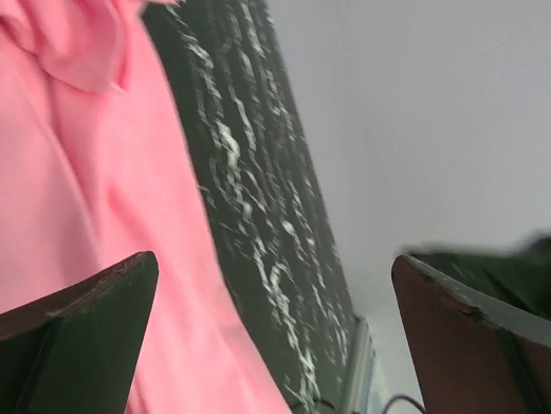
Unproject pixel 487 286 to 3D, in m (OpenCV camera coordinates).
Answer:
(0.121, 0.045, 0.232)

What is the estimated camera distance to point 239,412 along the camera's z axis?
0.870ft

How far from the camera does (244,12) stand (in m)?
0.488

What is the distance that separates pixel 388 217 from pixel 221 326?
45.1 centimetres

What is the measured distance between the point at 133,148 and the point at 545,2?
563 millimetres

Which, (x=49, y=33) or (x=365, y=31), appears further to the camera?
(x=365, y=31)

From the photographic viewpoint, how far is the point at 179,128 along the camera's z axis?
27.9 centimetres

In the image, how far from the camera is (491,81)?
56.9 centimetres

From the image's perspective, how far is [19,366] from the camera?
0.241ft

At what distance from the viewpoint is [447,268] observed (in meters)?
0.233

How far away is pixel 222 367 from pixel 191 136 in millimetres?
171

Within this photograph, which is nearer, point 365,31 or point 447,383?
point 447,383

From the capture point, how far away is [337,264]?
2.127 ft

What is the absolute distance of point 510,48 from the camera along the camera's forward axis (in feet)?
1.808

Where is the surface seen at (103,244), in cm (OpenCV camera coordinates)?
(-8.3, 1.8, 19.8)

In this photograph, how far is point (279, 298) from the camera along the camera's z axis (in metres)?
0.414

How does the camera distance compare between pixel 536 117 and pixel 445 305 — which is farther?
pixel 536 117

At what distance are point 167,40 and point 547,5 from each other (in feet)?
1.634

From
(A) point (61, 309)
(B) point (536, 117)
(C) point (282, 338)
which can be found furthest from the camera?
(B) point (536, 117)

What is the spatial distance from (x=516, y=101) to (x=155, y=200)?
53.6 centimetres

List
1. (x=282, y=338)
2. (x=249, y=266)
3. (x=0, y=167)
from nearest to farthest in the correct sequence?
1. (x=0, y=167)
2. (x=249, y=266)
3. (x=282, y=338)

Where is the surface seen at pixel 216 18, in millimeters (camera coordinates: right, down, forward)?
(-58, -186, 410)

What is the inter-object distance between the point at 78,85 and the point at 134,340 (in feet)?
0.435
